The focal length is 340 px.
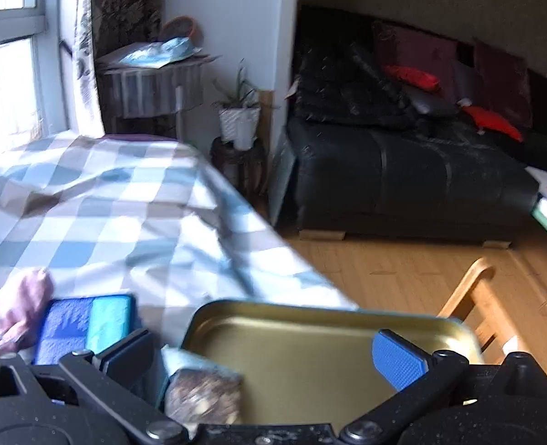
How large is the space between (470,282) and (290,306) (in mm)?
210

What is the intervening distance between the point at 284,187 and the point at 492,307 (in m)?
0.810

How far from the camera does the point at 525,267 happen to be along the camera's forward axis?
112.0 cm

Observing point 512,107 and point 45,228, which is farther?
point 512,107

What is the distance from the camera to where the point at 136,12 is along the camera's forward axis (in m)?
0.978

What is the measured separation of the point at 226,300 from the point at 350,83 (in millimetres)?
1067

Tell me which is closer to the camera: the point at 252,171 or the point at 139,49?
the point at 139,49

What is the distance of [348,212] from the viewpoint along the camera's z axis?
1.086 m

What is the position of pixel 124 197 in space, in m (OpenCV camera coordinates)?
(-0.257, -0.046, 0.551)

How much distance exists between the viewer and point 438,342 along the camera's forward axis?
1.082 feet

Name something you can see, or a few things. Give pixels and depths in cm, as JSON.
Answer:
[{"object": "sachet", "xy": [205, 394], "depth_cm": 24.5}, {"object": "black sofa", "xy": [395, 168], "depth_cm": 99.0}, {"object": "wooden chair", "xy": [481, 309], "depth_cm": 32.1}, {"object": "tray", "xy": [317, 359], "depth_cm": 32.3}]

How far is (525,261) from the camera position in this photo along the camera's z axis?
1.154m

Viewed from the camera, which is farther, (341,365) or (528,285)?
(528,285)

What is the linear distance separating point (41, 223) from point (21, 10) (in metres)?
1.004

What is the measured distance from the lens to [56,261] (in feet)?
1.338

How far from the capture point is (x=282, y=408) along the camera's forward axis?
0.907 ft

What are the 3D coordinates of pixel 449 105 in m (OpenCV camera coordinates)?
(0.824, -0.562, 1.385)

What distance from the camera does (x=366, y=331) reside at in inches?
13.60
